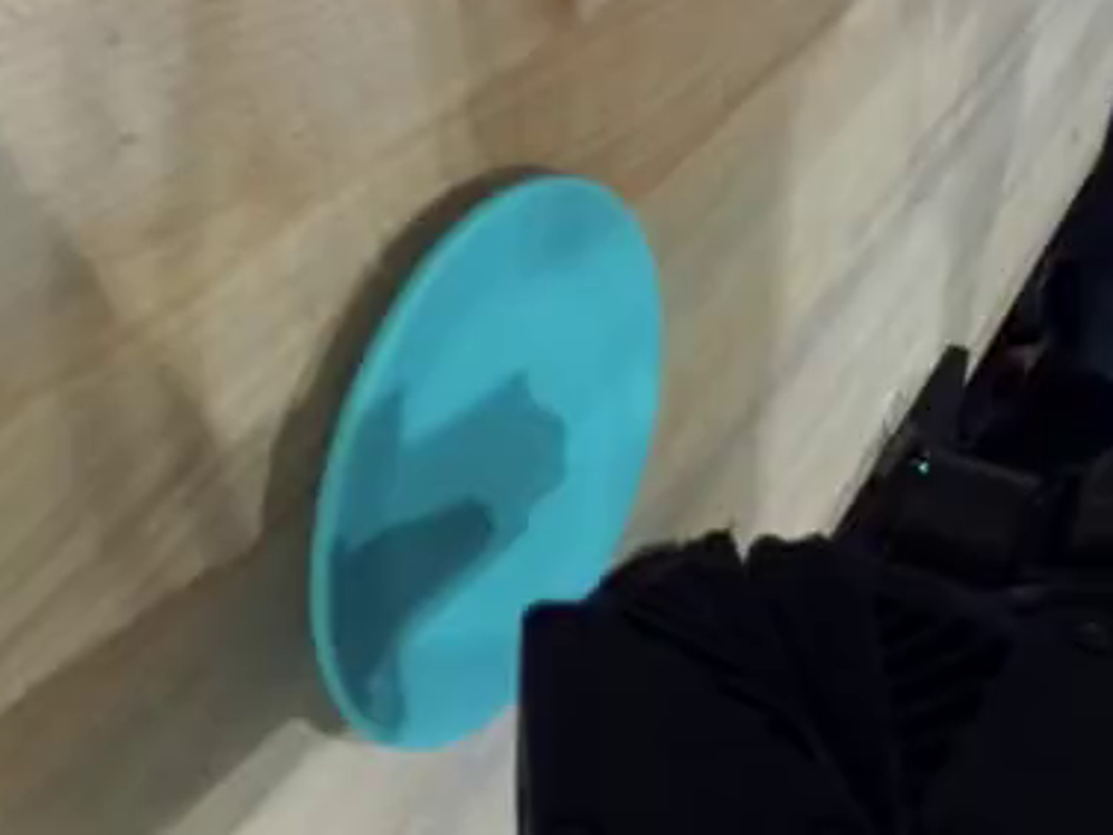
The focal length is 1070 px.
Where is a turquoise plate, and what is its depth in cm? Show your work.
Location: (488, 452)
Opposite edges: (391, 746), (580, 180)
Span in pixels = sqrt((580 - 391)^2 + (746 - 180)^2) = 597 px
Real span ≈ 11.0 cm
Depth = focal length * real span / span in pixels = 1070 * 11.0 / 597 = 19.7 cm
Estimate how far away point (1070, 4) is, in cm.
57.0
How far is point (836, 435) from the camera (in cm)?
44.2
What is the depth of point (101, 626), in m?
0.148
